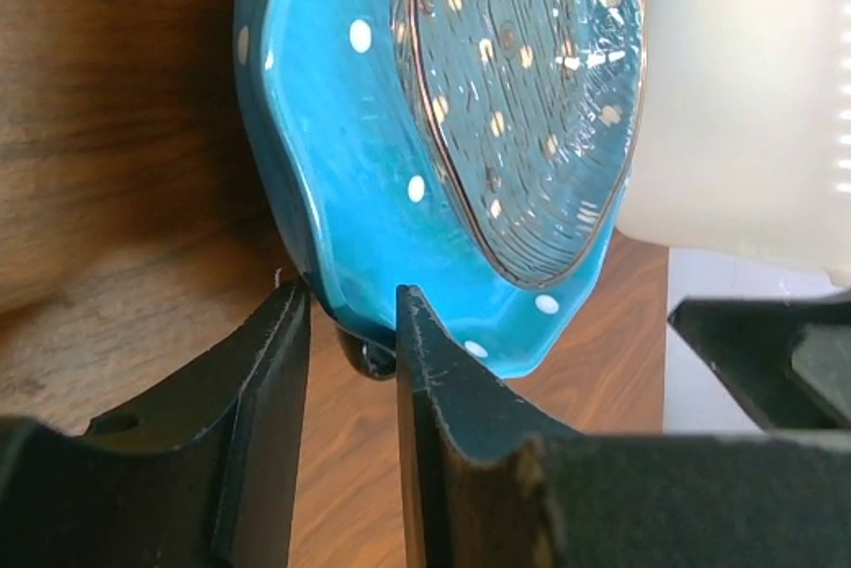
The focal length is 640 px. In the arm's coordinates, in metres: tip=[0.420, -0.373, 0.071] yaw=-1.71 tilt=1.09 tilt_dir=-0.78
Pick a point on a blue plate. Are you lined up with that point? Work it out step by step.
Blue plate: pixel (367, 220)
Spot straight below the gripper: (351, 297)
Offset right in the image ≈ 0.013 m
Offset up in the image ≈ 0.017 m
Image right, in the arm's axes = (cos(yaw), sin(yaw)) = (cos(-1.71), sin(-1.71)) = (-0.139, -0.990)
Image up, in the arm's axes = (-sin(yaw), cos(yaw)) = (0.990, -0.139)
Move = offset right · image right + offset up · image up = 0.013 · (-0.139, -0.990) + 0.017 · (0.990, -0.139) = (0.015, -0.015) m
Target = tip + move = (0.420, -0.373) + (0.015, -0.015) = (0.435, -0.388) m
Distance to move = √(0.015² + (-0.015)²) = 0.021 m
Lined up (within 0.02 m)? 0.021 ≥ 0.02, so no
